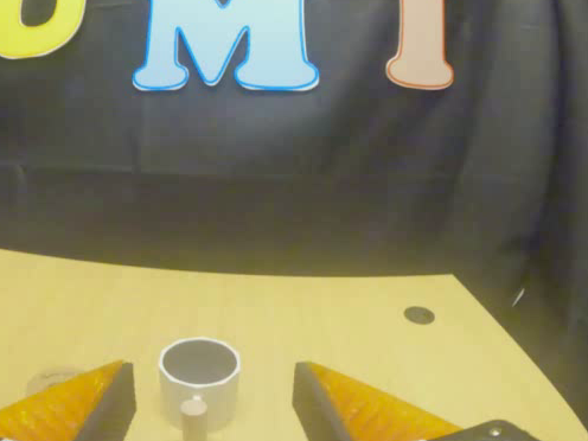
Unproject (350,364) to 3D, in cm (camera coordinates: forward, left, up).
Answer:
(46.5, -8.0, -21.2)

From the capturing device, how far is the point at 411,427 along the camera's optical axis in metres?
0.10

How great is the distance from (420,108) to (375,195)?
0.685 ft

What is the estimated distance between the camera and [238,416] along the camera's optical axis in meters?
0.36

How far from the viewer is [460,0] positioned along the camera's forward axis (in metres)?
0.62

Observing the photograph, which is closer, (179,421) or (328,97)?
(179,421)

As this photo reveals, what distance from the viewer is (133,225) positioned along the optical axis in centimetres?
69.4

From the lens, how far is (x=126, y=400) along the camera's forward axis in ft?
0.41

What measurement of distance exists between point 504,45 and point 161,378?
2.885 feet

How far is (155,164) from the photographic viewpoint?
663 mm

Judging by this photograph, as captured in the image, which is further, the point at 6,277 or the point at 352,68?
the point at 352,68

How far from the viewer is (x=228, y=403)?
1.037ft

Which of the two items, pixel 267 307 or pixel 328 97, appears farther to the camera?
pixel 328 97

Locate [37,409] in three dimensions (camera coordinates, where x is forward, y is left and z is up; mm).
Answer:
(86, 75, -70)

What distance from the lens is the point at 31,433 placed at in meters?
0.07

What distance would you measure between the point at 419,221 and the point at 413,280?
13.7 cm

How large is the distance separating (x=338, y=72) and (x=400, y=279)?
447 mm

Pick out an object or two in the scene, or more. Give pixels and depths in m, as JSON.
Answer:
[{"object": "table", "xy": [312, 315], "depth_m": 0.570}]
